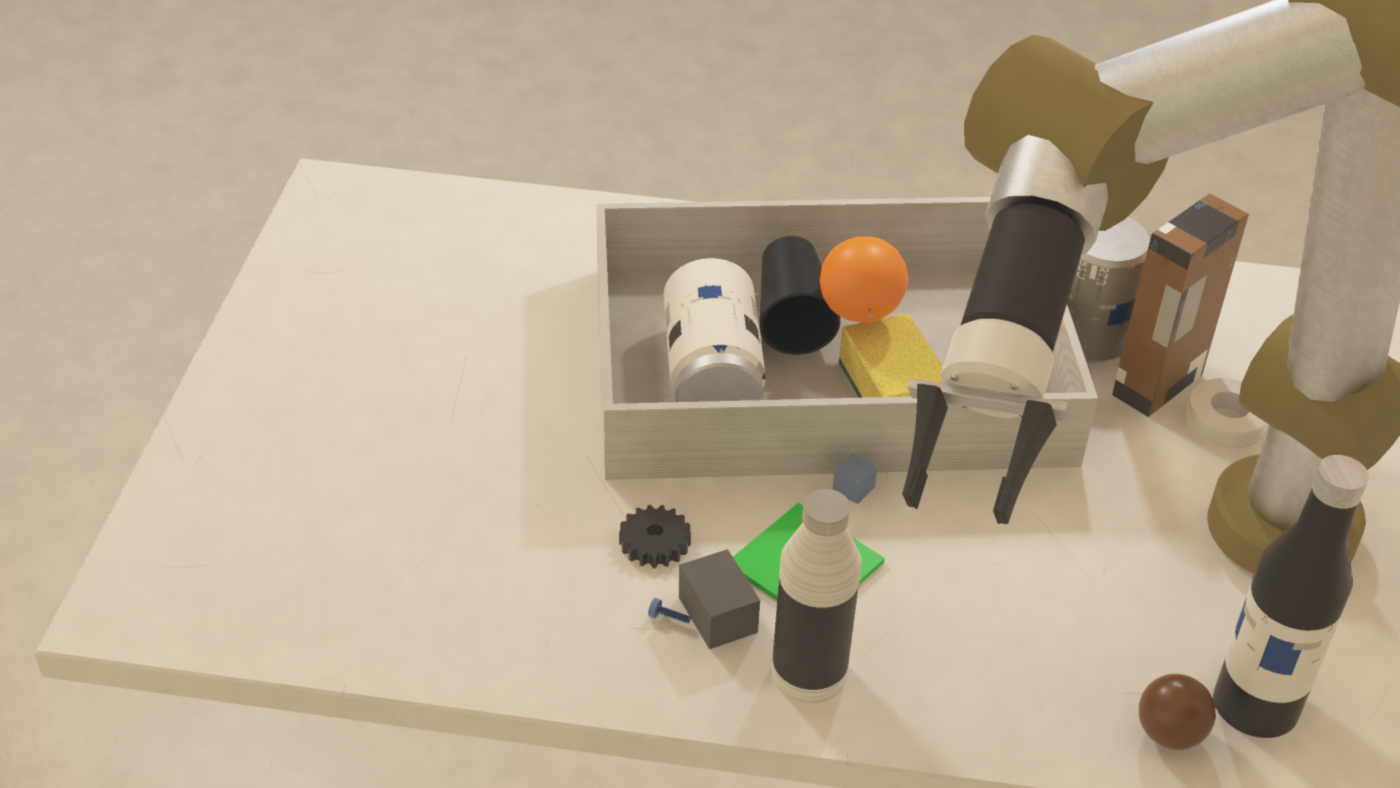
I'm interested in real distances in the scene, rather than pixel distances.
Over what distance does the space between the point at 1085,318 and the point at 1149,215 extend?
1.518 metres

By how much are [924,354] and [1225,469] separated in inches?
9.93

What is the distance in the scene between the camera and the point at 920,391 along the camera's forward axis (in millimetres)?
1015

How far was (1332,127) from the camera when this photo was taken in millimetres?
1077

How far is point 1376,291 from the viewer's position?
1161mm

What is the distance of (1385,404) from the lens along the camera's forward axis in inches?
48.94

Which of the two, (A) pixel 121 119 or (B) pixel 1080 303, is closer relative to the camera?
(B) pixel 1080 303

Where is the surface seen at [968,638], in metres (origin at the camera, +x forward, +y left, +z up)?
(1.311, -0.195, -0.177)

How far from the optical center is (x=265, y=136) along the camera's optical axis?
9.988 ft

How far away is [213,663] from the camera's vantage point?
1.276m

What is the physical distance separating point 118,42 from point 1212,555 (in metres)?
2.472

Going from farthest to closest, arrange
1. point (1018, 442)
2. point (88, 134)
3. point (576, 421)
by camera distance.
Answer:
point (88, 134), point (576, 421), point (1018, 442)

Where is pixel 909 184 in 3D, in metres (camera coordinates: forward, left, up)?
(2.992, -0.346, 0.346)

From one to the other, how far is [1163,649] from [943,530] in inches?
7.35

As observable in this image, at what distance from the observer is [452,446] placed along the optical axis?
144.3 centimetres

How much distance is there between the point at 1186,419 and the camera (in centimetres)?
148.7
